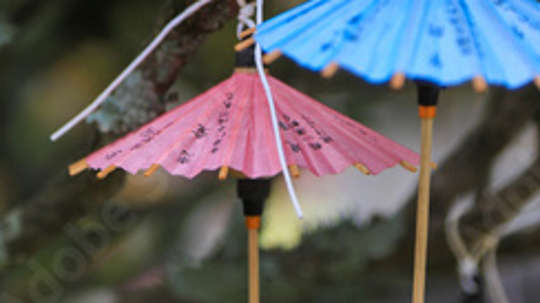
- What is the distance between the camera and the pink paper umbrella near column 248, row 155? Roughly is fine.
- Approx. 47 centimeters
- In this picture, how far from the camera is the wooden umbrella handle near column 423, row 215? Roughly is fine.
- Approx. 49 centimeters
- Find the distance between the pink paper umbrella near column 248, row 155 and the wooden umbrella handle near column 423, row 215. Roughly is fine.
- Approx. 6 centimeters
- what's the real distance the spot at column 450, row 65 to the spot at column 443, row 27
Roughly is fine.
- Approx. 2 centimeters
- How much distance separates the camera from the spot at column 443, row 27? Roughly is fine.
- Approx. 44 centimeters
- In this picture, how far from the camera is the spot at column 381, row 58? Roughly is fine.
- Approx. 43 centimeters
